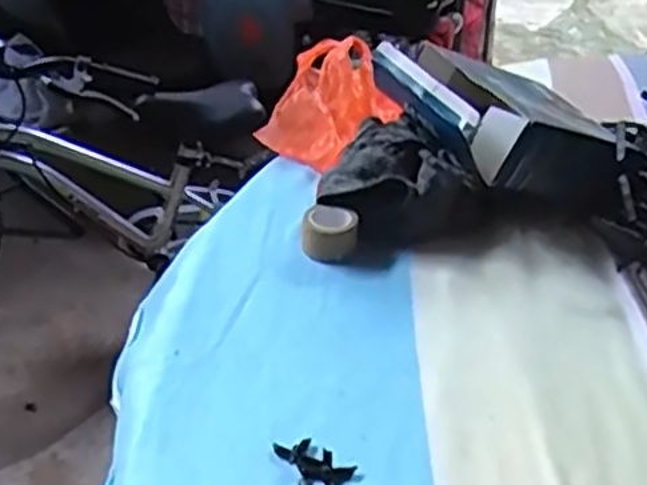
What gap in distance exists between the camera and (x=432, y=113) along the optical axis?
0.588m

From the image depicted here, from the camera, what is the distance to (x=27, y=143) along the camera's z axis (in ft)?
4.867

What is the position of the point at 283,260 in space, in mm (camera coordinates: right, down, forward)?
(-27, 12, 571)

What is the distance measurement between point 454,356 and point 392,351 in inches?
1.41

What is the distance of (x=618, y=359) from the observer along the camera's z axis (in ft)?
1.614

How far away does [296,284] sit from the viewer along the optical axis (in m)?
0.553

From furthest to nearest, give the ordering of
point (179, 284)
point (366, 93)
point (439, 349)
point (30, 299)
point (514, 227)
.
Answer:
point (30, 299) > point (366, 93) > point (514, 227) > point (179, 284) > point (439, 349)

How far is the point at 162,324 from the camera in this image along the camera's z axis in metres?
0.516

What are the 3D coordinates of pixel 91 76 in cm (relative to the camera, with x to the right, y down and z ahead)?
(-36.5, -26.1, 131.7)

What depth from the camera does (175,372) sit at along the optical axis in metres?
0.474

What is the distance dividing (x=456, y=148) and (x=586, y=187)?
0.105 meters

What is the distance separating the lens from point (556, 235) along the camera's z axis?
61.3 centimetres

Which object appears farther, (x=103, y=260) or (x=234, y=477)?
(x=103, y=260)

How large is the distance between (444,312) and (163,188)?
120.7cm

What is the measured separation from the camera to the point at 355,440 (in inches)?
17.14

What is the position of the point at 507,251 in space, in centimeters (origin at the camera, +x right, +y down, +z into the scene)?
(12.8, 0.6, 58.8)

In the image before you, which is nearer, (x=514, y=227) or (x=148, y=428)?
(x=148, y=428)

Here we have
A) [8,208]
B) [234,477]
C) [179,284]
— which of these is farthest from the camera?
[8,208]

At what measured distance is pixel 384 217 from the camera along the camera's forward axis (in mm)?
571

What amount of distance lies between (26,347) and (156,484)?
5.243 ft

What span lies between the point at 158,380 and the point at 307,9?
5.796 ft

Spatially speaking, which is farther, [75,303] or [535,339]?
[75,303]

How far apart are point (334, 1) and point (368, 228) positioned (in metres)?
1.626
